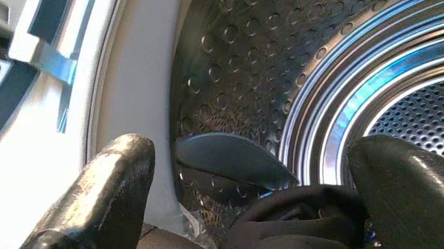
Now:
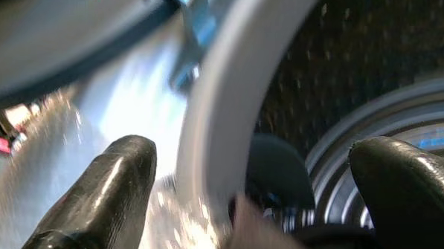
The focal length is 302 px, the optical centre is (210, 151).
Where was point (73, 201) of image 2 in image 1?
on the gripper
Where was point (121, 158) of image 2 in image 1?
on the gripper
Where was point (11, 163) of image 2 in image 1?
out of view
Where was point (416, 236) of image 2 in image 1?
on the gripper
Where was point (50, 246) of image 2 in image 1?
on the gripper
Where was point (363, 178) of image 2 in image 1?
on the gripper
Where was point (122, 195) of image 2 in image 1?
on the gripper
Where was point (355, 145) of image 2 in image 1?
on the gripper
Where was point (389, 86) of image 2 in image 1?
[330, 35]
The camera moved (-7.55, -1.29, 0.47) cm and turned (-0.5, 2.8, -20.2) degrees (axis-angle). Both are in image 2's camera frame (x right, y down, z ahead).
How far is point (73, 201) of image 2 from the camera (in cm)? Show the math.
Same point in image 1: it moves with the camera, so can't triangulate
Depth by eye: about 5.9 cm
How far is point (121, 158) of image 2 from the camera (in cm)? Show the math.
Same point in image 1: it moves with the camera, so can't triangulate
Depth by eye: about 7.2 cm
